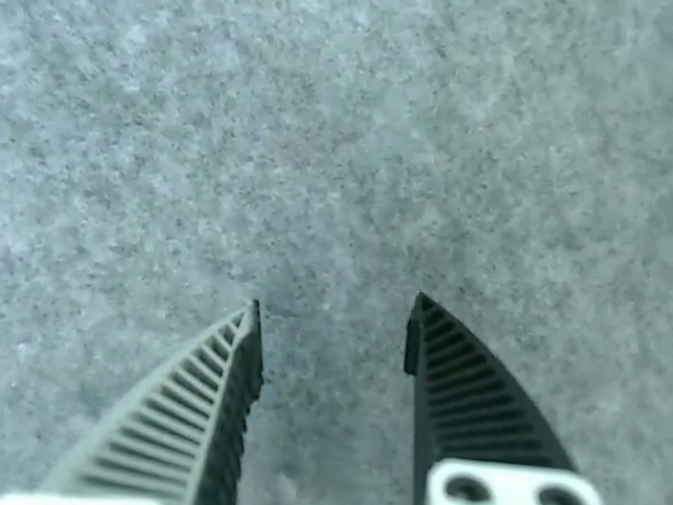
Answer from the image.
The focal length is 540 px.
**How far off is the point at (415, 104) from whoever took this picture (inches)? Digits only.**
5.6

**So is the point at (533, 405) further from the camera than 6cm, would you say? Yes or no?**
Yes.

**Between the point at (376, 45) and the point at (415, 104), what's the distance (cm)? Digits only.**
1.8

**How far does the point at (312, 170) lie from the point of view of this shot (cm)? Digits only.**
13.8

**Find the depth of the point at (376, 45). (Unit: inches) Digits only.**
5.4

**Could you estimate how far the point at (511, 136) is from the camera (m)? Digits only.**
0.149

